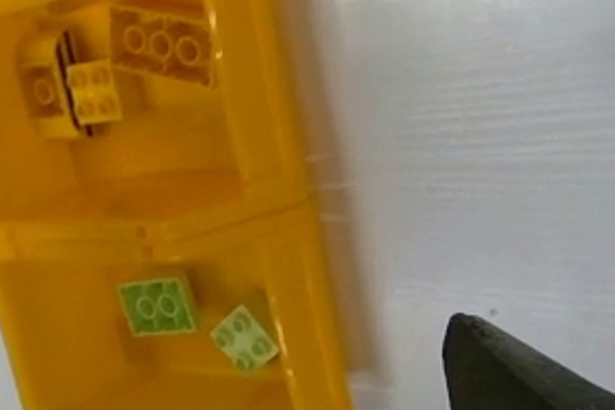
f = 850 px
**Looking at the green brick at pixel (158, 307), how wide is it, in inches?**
1.2 inches

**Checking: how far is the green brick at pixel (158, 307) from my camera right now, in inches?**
18.4 inches

